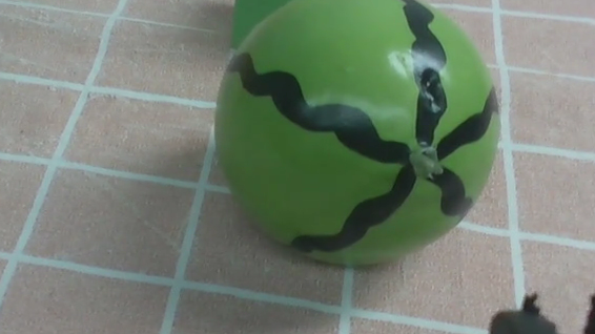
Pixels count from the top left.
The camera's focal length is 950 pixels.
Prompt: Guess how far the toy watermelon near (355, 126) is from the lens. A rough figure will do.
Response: 23 cm

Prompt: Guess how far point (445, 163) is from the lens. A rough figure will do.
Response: 24 cm

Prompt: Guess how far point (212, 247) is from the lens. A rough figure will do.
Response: 28 cm

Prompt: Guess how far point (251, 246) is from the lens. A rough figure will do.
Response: 28 cm

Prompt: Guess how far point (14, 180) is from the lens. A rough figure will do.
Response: 29 cm

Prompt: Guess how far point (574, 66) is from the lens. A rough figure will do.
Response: 36 cm

